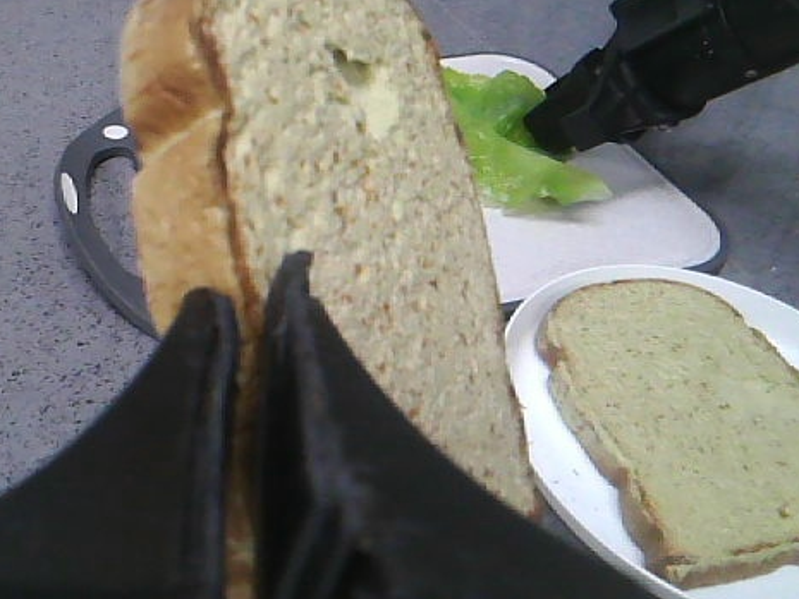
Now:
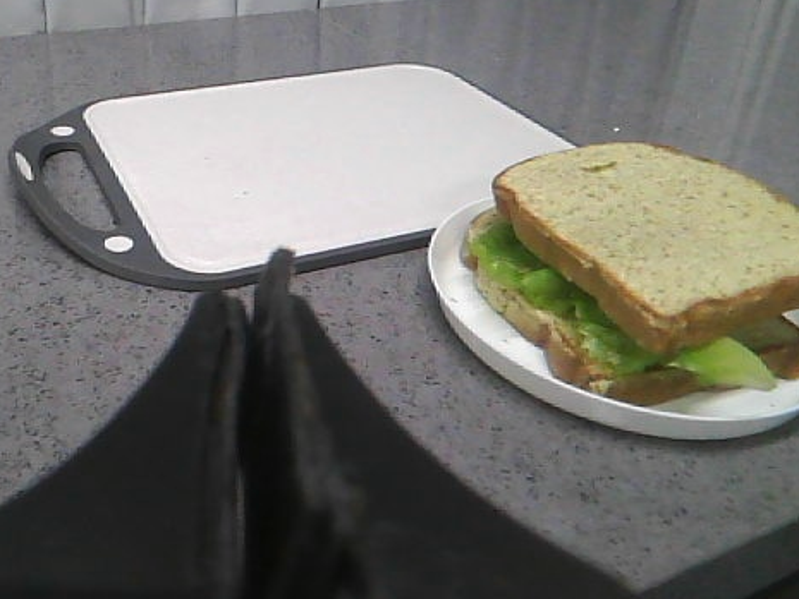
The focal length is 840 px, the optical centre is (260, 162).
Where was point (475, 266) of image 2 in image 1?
[552, 363]
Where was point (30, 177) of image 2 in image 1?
[74, 208]
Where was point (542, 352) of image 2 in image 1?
[617, 494]
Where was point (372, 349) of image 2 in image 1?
hidden
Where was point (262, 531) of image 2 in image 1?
on the gripper
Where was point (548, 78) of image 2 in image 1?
hidden
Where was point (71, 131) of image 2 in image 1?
[124, 133]
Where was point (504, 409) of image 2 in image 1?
hidden
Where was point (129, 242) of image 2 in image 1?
hidden
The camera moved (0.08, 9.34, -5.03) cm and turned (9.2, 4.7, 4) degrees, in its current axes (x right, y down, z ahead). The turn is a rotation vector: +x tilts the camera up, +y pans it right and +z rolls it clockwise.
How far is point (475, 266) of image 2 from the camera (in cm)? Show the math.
In image 1: (552, 363)
Lens distortion: small
Corrected for the turn = (552, 363) rotated by (-9.2, -4.7, -4) degrees = (508, 486)
Disparity in y = 486 − 266 = 220 px
Pixels from centre = 486 − 162 = 324 px
Depth = (focal length × move down − pixels from centre × move ahead) / disparity = (840 × 9.34 − 324 × (-5.03)) / 220 = (7845.6 − (-1629.72)) / 220 = 9475.32 / 220 = 43.1 cm
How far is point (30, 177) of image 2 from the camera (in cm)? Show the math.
In image 1: (74, 208)
Lens distortion: small
Corrected for the turn = (74, 208) rotated by (-9.2, -4.7, -4) degrees = (3, 364)
Disparity in y = 364 − 177 = 187 px
Pixels from centre = 364 − 162 = 202 px
Depth = (focal length × move down − pixels from centre × move ahead) / disparity = (840 × 9.34 − 202 × (-5.03)) / 187 = (7845.6 − (-1016.06)) / 187 = 8861.66 / 187 = 47.4 cm
